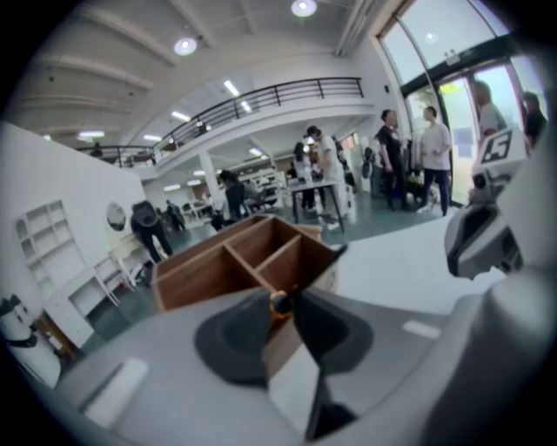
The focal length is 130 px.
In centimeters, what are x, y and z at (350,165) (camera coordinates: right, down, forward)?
(279.1, -228.1, 453.0)

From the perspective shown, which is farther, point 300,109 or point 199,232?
point 199,232

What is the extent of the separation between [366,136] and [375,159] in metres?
1.587

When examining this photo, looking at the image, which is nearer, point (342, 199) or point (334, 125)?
point (342, 199)

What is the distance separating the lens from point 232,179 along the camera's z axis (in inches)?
79.68

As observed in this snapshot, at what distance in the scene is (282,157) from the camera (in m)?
5.846

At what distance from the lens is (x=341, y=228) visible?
70.63 inches

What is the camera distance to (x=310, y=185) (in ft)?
5.247

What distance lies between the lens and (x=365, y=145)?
312.3 centimetres

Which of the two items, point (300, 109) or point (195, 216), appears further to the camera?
point (195, 216)

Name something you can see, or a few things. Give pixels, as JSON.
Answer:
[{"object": "screwdriver", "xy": [279, 303]}]

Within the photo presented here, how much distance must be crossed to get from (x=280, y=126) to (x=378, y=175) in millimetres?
2798

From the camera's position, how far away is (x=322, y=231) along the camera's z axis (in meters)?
2.009

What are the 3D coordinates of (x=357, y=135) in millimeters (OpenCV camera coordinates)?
(2814, -3164, 3793)

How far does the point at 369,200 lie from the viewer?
291.4 centimetres

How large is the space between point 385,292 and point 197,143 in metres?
4.645

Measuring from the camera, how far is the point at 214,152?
4.131m

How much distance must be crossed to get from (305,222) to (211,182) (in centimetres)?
307.7
